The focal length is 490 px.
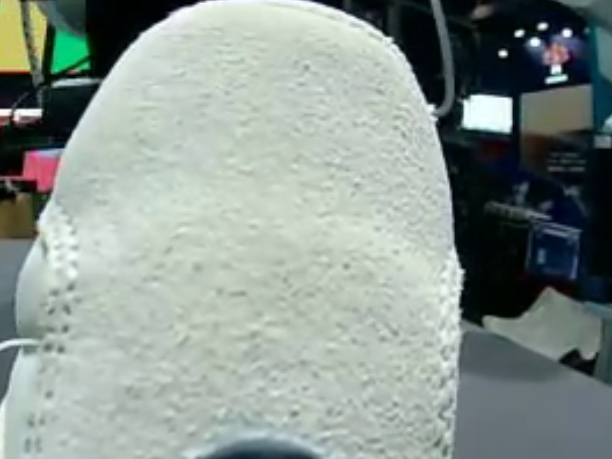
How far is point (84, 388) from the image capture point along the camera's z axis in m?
0.05

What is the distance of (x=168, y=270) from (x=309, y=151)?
2.3 centimetres

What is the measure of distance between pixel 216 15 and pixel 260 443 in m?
0.06

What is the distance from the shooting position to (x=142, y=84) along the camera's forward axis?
0.06 m

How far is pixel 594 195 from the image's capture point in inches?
45.67

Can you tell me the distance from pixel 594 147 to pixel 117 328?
1.39m

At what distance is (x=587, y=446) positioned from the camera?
217 millimetres

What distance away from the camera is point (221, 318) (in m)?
0.05

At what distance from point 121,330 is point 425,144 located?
0.162 ft

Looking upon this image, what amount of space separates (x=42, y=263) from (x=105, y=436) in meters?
0.02

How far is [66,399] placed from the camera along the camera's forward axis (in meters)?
0.05

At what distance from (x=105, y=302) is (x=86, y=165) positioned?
1.9cm

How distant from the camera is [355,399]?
0.181ft

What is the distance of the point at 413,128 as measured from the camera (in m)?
0.07

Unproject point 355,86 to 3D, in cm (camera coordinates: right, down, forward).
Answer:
(0.8, -2.0, 6.8)

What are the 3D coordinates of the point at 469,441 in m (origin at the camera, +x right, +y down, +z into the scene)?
(0.084, 0.099, 0.217)

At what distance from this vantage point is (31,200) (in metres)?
3.34

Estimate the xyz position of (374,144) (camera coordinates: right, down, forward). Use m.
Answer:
(0.010, -0.012, 0.067)
